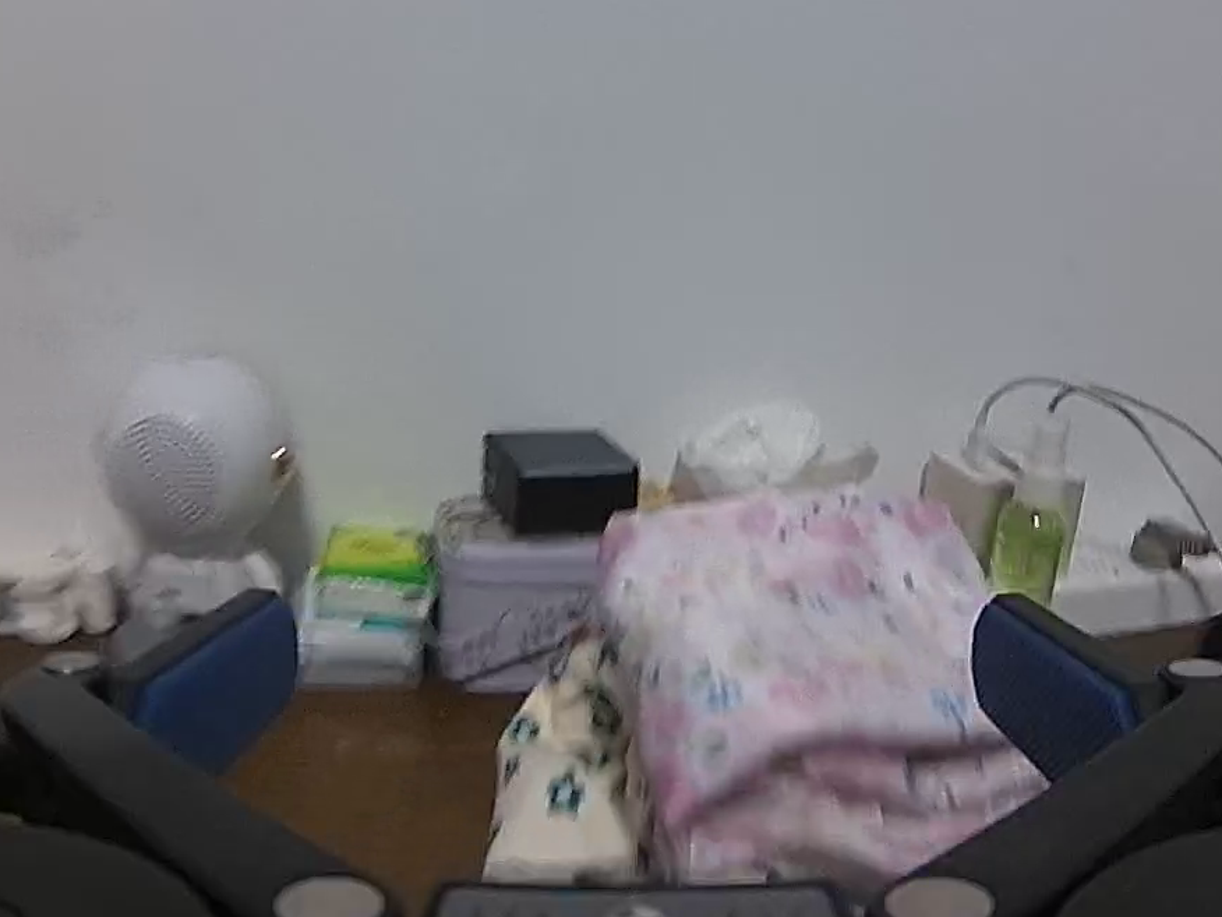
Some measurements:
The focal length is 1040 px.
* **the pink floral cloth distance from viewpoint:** 0.280 m
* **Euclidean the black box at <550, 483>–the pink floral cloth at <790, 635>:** 0.169 m
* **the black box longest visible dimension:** 0.070 m
